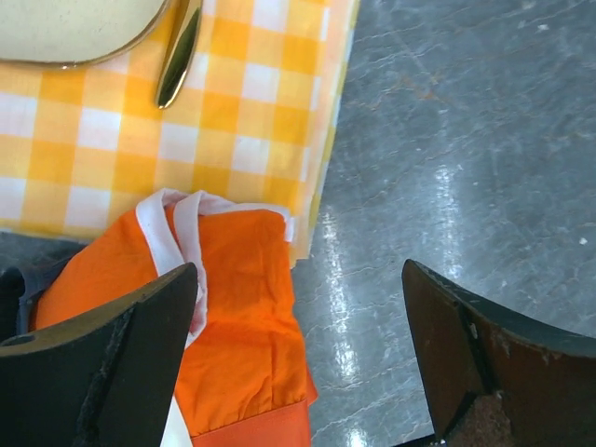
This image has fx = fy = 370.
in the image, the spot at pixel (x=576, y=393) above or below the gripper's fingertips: below
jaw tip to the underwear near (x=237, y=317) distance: 9.9 cm
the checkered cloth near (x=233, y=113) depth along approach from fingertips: 14.6 cm
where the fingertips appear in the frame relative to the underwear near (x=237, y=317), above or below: above
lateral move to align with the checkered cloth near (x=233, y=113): 4.8 cm left
